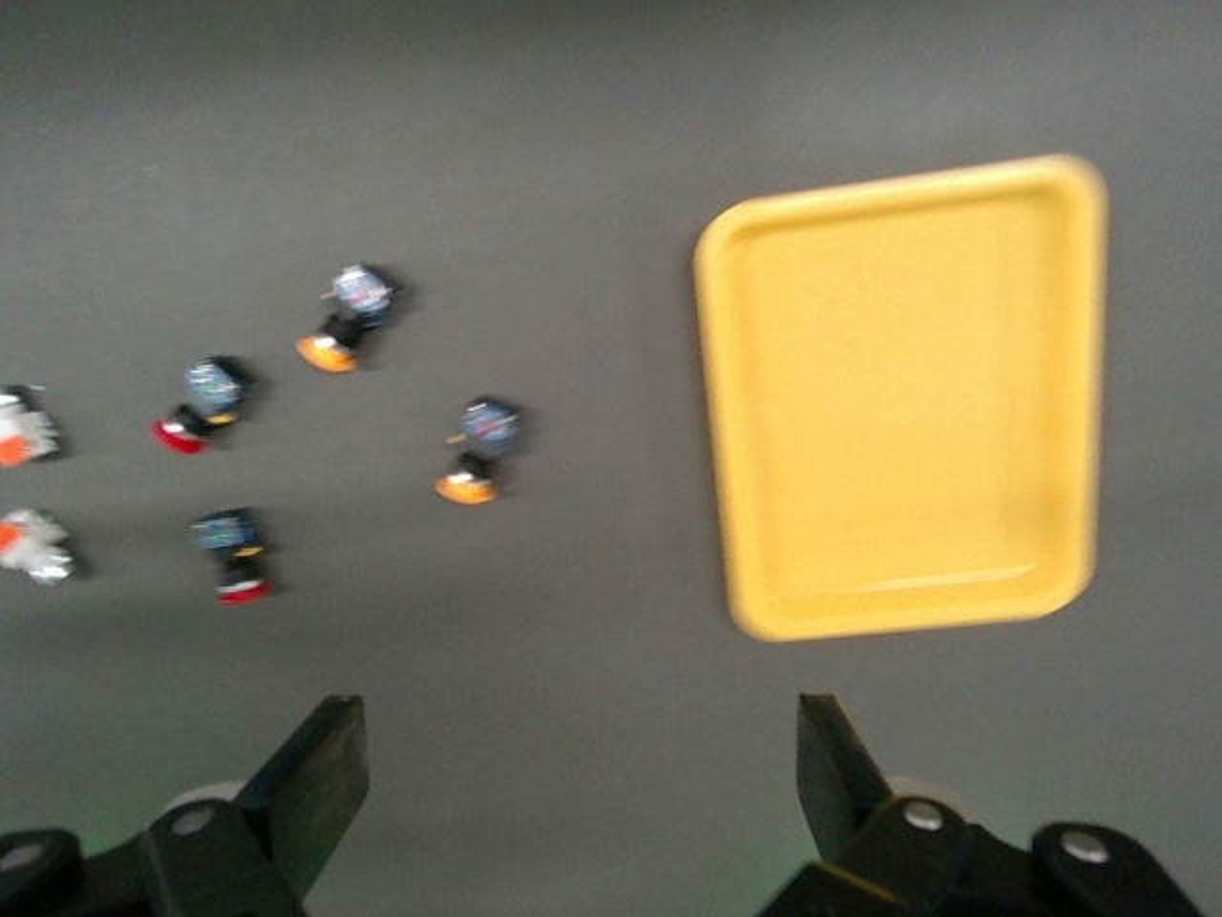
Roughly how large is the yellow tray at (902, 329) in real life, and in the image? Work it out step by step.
Physical span ≈ 33.9 cm
Edge pixels: (894, 180), (940, 625)
Span in the image = √((940 − 894)² + (625 − 180)²) = 447 px
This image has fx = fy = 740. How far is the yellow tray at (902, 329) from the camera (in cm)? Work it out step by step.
Depth = focal length × physical span / span in the image = 740 × 33.9 / 447 = 56.1 cm
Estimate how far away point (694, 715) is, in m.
0.65
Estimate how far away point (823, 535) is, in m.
0.59
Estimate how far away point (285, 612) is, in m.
0.65
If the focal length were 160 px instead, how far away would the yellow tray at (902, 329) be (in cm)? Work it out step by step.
Depth = focal length × physical span / span in the image = 160 × 33.9 / 447 = 12.1 cm
